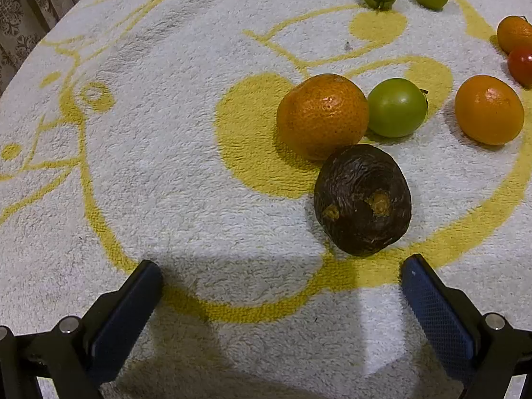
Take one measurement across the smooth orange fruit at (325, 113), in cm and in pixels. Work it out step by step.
True size ≈ 3.9 cm
Endpoints: (280, 137), (363, 95)
Size in the image = √((363 - 280)² + (137 - 95)²) = 93 px
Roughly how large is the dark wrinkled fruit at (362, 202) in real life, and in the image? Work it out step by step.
True size ≈ 3.9 cm
Endpoints: (335, 153), (387, 245)
Size in the image = √((387 - 335)² + (245 - 153)²) = 106 px
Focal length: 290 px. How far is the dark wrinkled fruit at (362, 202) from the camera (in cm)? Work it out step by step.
Distance from the camera = focal length × true size / size in the image = 290 × 3.9 / 106 = 10.7 cm
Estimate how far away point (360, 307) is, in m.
0.101
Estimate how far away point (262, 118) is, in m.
0.144
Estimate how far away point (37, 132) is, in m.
0.153
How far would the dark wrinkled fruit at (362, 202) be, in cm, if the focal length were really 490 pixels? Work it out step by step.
Distance from the camera = focal length × true size / size in the image = 490 × 3.9 / 106 = 18.0 cm
